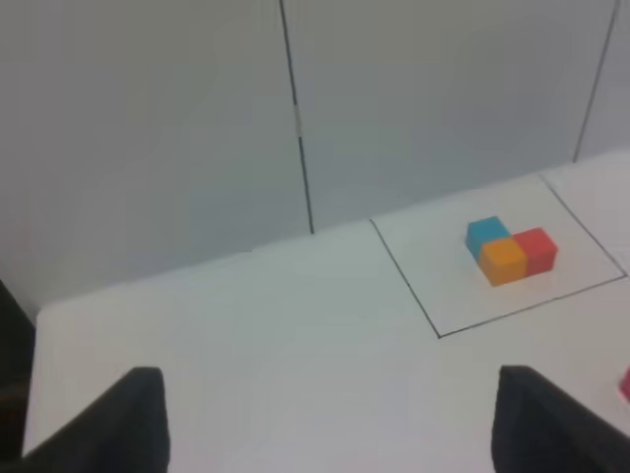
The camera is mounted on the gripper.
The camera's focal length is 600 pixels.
Is the breadth of the orange cube near 502,260 smaller than 90mm? (yes/no) yes
Estimate how far the blue cube near 486,231 lies from the orange cube near 502,260 in the physical scene. In mm, please. I get 59mm.
